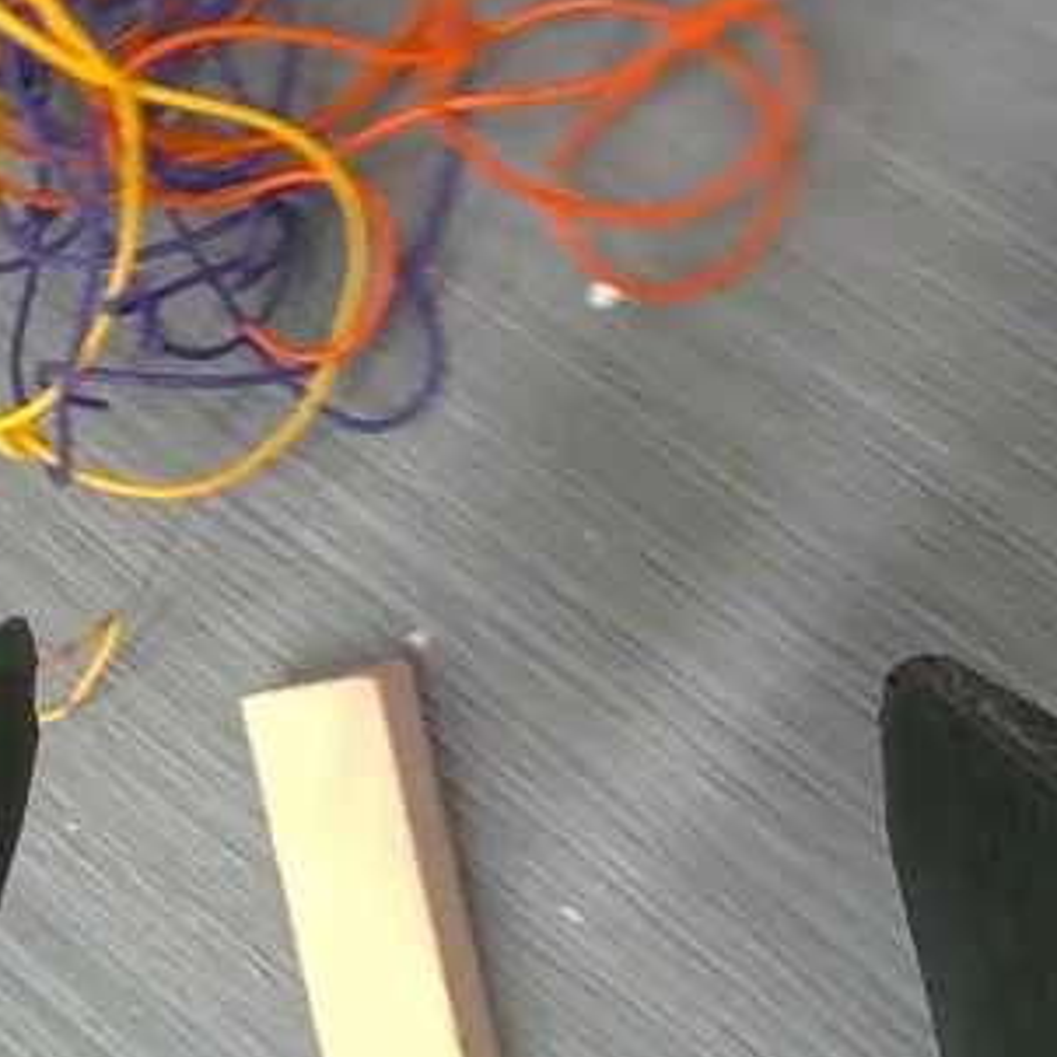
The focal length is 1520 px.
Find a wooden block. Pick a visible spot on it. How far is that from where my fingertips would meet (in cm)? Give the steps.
Where the fingertips would meet: at (450, 674), depth ~ 14.9 cm
Wooden block: at (334, 733), depth ~ 23.5 cm
Forward = object depth - fingertip depth = 23.5 - 14.9 = 8.6 cm
Right of the fingertips ~ -2.0 cm
Down from the fingertips ~ 1.9 cm
Straight-line distance = sqrt(forward**2 + right**2 + down**2) = sqrt(8.6**2 + (-2.0)**2 + 1.9**2) = 9.0 cm
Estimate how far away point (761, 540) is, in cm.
22.3
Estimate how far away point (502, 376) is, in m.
0.234
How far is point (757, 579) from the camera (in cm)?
22.4
